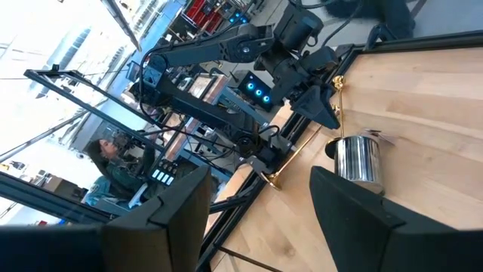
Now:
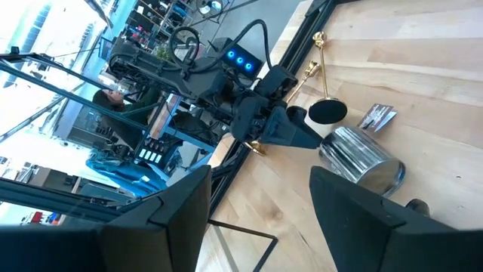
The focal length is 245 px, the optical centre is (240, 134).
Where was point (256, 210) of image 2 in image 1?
[268, 244]
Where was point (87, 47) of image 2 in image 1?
[115, 68]
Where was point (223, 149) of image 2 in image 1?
[238, 180]
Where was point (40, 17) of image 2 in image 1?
[79, 38]
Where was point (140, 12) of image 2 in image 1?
[168, 39]
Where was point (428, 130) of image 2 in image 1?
[444, 183]
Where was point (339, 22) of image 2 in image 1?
[359, 71]
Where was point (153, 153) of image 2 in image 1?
[166, 175]
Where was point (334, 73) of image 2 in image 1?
[352, 118]
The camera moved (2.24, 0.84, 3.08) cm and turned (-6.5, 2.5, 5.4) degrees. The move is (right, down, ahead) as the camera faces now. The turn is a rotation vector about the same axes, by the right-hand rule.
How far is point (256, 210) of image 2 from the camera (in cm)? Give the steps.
Match in image 1: (268, 244)
Lens distortion: small
With the camera's turn undone = (268, 244) rotated by (6.5, -2.5, -5.4) degrees = (265, 209)
Disparity in x = 265 - 256 = 9 px, too small to triangulate
Depth by eye ≈ 54.3 cm
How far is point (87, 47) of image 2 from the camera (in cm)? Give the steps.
Match in image 1: (115, 68)
Lens distortion: small
With the camera's turn undone = (115, 68) rotated by (6.5, -2.5, -5.4) degrees = (89, 49)
Disparity in x = 89 - 87 = 2 px, too small to triangulate
Depth by eye ≈ 405.2 cm
